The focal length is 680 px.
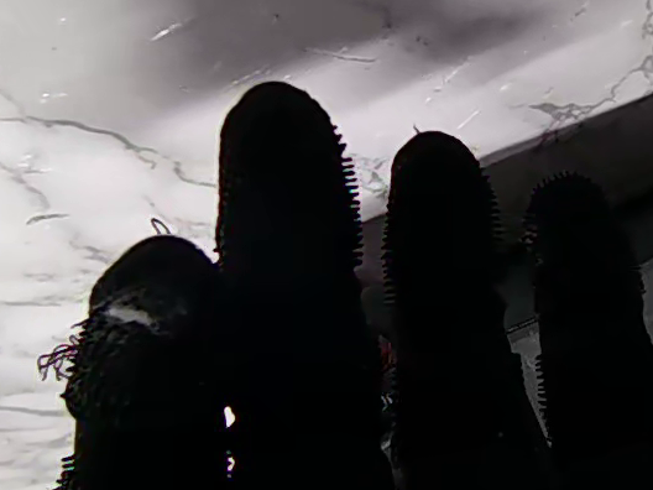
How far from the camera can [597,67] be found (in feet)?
0.581

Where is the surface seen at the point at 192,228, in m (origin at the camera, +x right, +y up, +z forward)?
(-0.035, 0.005, 0.200)

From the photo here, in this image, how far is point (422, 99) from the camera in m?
0.173

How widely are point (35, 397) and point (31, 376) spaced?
1.8 cm

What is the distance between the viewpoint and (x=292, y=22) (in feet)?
0.471

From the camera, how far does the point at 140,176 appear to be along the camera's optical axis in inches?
6.93

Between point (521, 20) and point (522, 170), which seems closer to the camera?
point (521, 20)

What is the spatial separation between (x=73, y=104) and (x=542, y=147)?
130 mm

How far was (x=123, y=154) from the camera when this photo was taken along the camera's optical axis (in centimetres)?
16.8

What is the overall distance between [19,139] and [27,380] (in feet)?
0.398

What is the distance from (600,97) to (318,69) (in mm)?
89

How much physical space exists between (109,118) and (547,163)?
0.132 m

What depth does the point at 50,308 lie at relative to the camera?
218 millimetres

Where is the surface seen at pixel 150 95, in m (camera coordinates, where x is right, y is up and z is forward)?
(-0.036, 0.032, 0.154)

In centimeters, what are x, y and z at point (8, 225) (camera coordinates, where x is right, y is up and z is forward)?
(-7.3, 0.5, 18.1)

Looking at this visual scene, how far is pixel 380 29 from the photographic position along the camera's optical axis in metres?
0.150

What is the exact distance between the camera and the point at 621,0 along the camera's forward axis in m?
0.156

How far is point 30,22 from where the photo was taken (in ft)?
0.436
